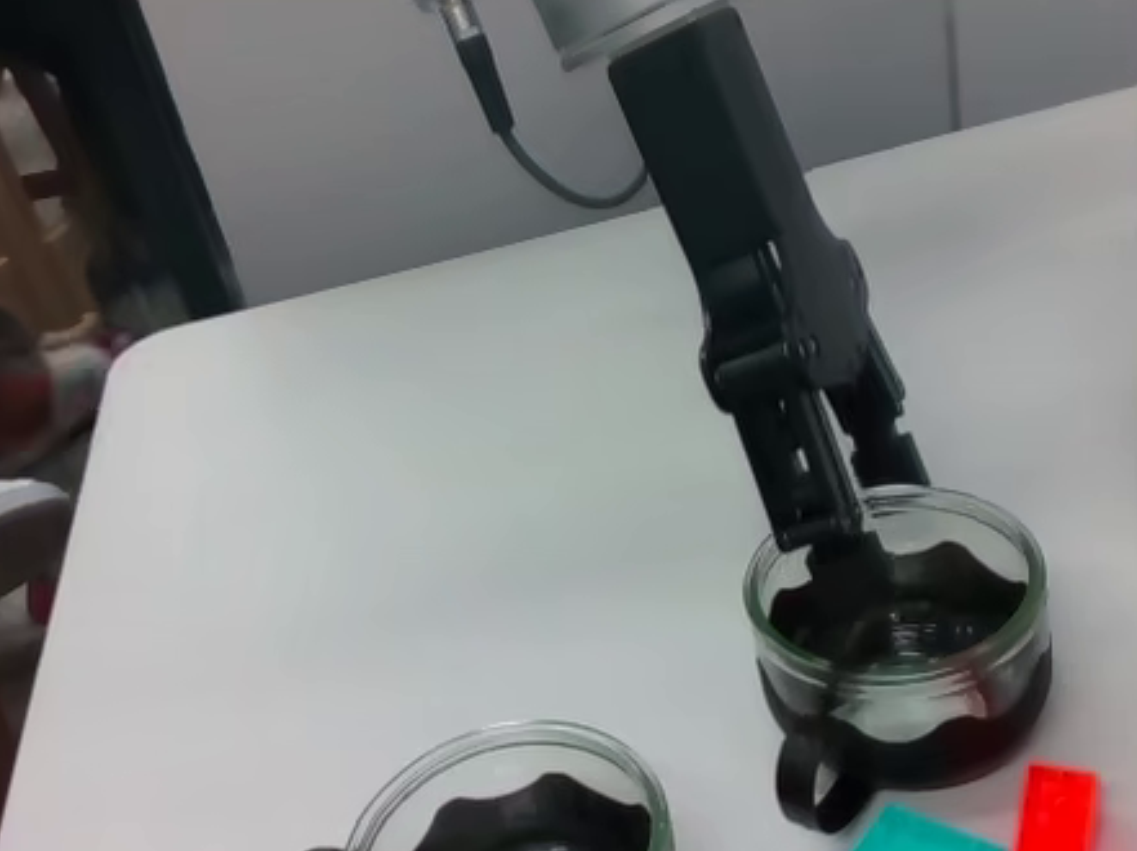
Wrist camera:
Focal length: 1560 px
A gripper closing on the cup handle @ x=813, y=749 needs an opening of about 2.0 cm.
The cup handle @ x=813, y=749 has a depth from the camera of 37.5 cm.
